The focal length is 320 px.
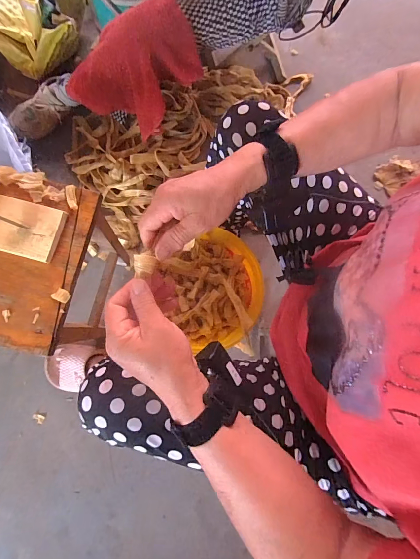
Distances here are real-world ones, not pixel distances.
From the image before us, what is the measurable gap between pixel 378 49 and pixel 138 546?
164.9 cm

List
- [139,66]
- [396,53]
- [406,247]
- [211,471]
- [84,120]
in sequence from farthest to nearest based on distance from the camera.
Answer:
1. [396,53]
2. [84,120]
3. [139,66]
4. [211,471]
5. [406,247]

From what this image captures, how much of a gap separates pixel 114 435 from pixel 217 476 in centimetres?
14.0

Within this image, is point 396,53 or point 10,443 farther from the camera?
point 396,53

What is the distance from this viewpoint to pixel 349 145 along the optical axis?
33.9 centimetres

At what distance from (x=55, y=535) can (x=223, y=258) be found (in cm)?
73.9

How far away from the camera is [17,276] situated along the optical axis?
42.0 centimetres

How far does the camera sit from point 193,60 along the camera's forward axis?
27.79 inches

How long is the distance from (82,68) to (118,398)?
79.7cm

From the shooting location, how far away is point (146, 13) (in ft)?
1.888

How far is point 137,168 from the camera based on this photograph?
0.861 metres

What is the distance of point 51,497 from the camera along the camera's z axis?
765mm

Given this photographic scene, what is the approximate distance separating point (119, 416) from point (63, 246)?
23.3cm

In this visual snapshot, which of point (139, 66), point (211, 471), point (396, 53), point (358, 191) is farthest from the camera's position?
point (396, 53)

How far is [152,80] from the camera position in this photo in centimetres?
68.2

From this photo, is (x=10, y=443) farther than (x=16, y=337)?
Yes

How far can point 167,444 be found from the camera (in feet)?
1.213

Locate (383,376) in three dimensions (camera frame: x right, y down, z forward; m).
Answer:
(0.109, 0.060, 0.221)

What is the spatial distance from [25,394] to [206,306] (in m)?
0.531

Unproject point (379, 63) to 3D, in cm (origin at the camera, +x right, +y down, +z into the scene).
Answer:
(60.5, -78.2, 112.0)

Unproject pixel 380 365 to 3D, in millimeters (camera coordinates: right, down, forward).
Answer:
(110, 55, 225)

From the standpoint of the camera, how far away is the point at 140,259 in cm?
31.2

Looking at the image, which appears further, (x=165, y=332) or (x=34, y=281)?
(x=34, y=281)
